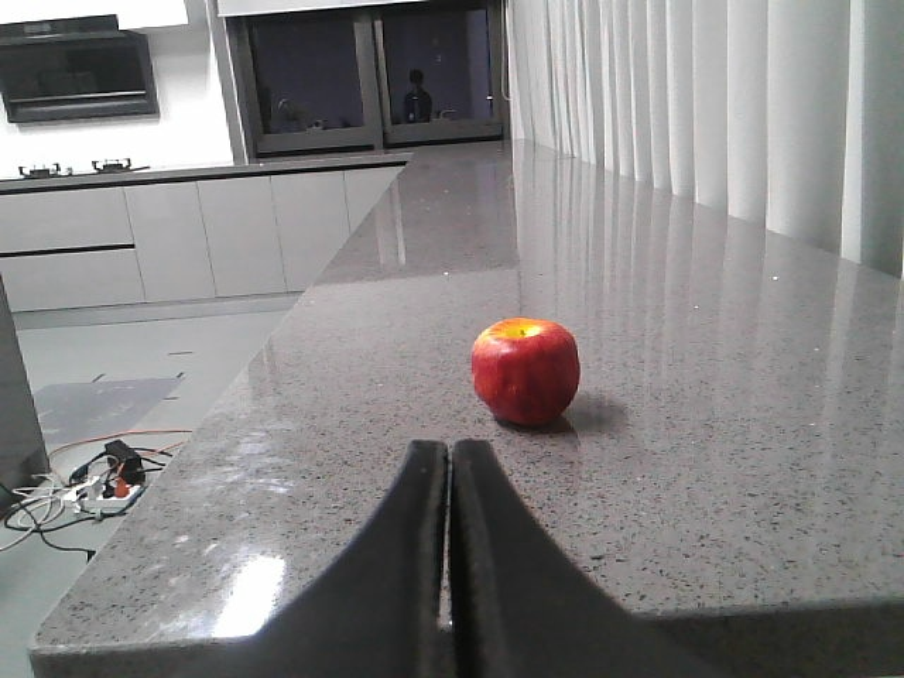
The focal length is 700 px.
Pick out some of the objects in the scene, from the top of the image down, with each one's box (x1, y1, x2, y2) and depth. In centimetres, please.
white curtain: [506, 0, 904, 277], 94.5 cm
red apple: [472, 318, 581, 427], 43.4 cm
black power adapter: [105, 439, 145, 486], 225.7 cm

